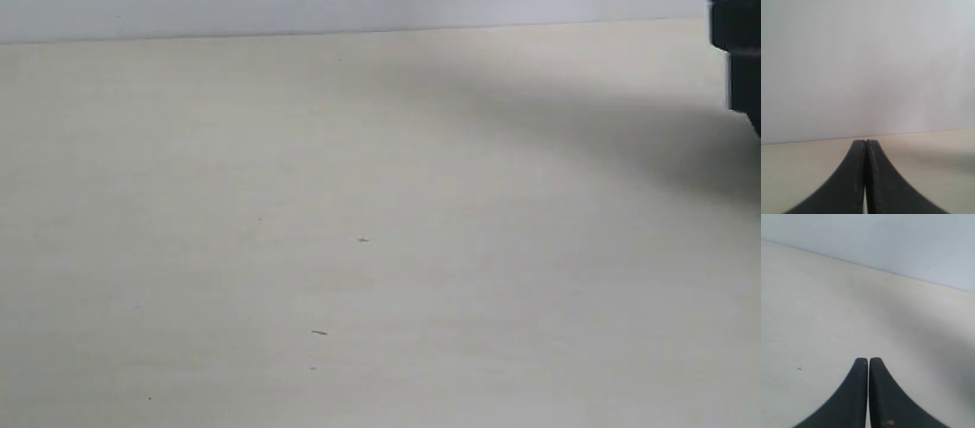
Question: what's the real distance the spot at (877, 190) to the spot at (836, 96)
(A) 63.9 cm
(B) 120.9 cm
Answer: (A)

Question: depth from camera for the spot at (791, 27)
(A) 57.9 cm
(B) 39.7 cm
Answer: (A)

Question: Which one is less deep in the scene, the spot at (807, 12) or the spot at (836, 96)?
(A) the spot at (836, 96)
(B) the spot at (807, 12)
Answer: (B)

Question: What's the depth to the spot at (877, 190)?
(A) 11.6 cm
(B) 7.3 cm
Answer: (B)

